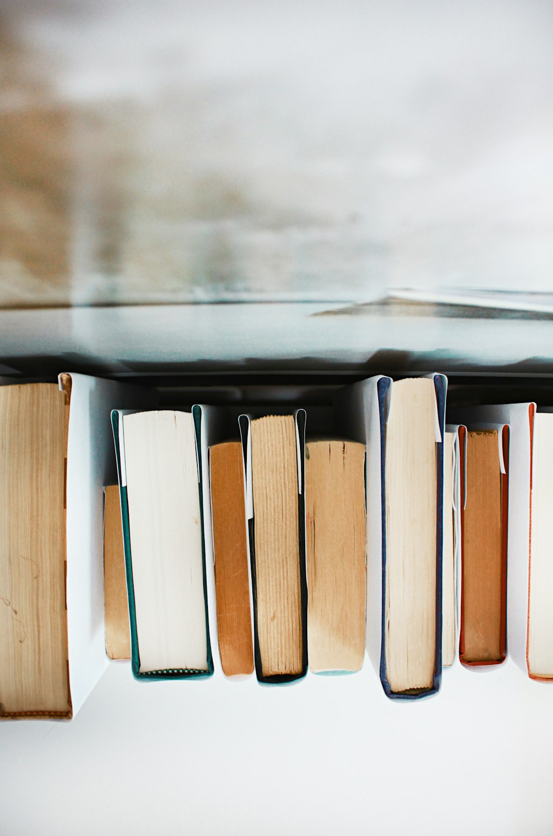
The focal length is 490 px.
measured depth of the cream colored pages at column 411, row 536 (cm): 23
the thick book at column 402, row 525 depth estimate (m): 0.23
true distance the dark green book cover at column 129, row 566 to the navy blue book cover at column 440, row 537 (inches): 6
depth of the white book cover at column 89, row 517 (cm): 25
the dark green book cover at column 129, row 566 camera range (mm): 238
